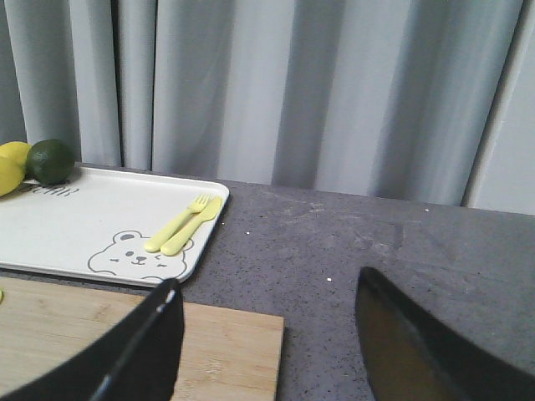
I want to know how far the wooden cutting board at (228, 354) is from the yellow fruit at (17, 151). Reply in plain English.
It comes to 48.7 centimetres.
